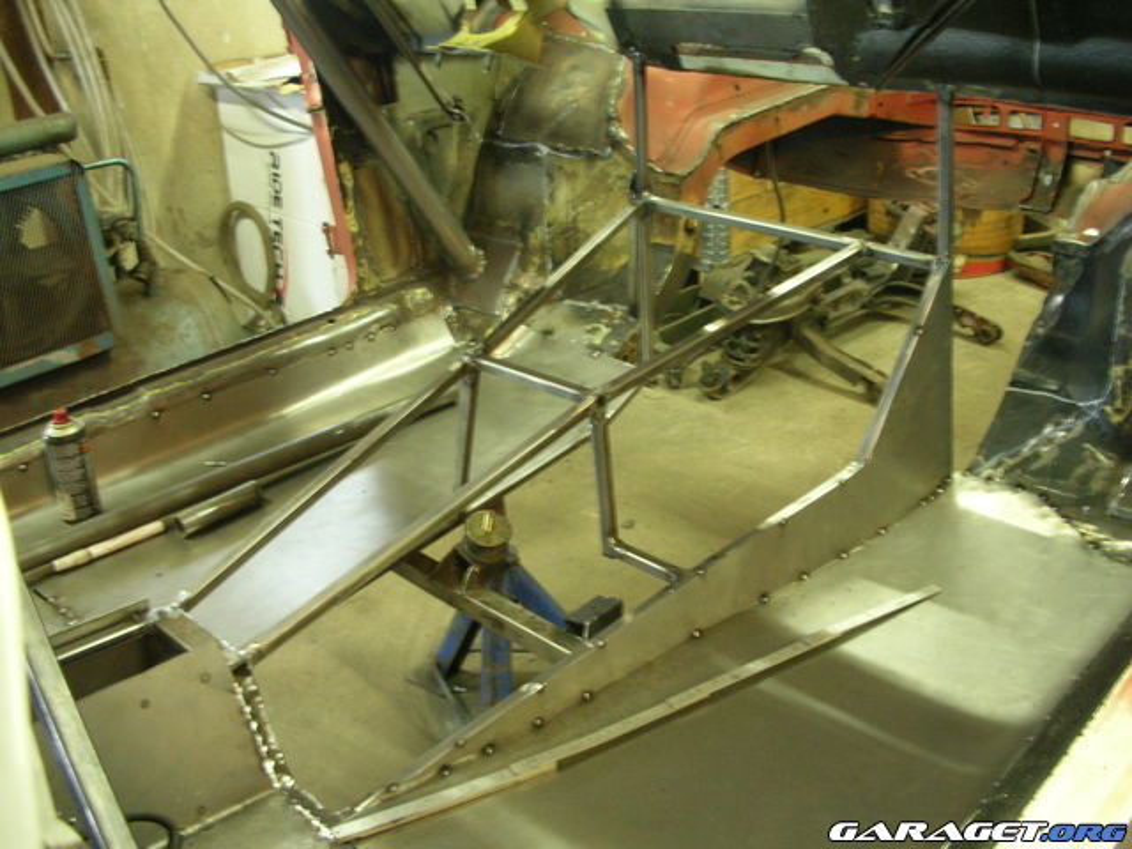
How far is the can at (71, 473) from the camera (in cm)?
193.8
